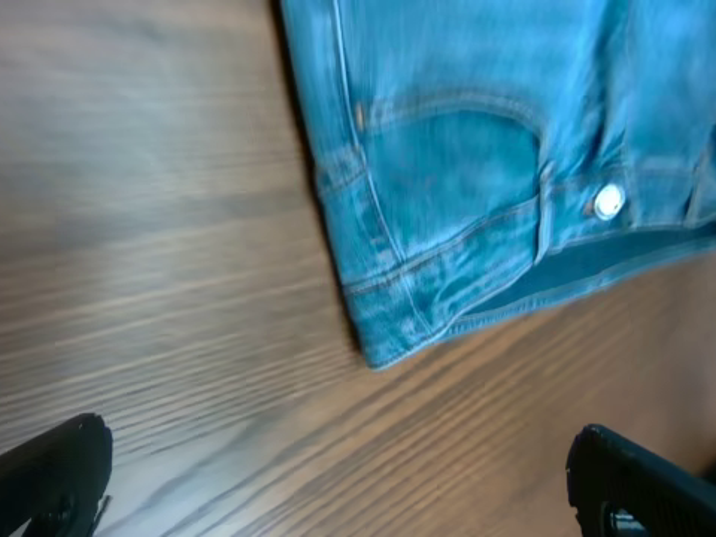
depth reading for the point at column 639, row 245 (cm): 32.2
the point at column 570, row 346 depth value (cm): 31.2
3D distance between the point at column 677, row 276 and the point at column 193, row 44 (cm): 37.8
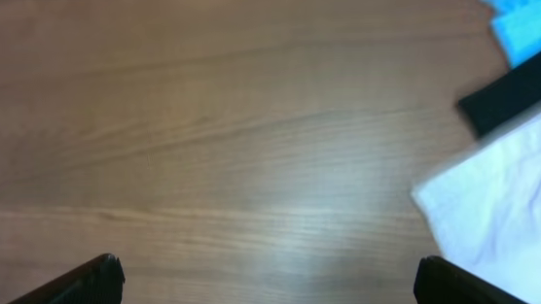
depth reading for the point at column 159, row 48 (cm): 45.6
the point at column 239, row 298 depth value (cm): 35.7
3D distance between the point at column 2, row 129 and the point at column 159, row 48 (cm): 28.7
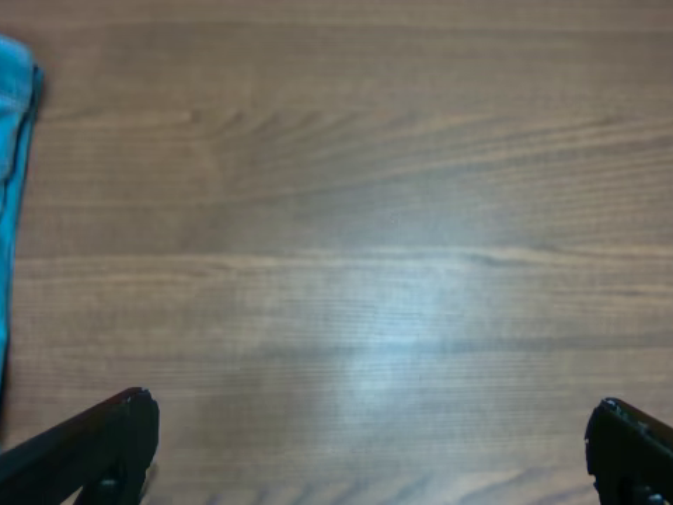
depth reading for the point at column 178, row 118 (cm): 37.7
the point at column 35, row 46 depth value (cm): 39.3
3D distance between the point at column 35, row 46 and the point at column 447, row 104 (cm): 34.5
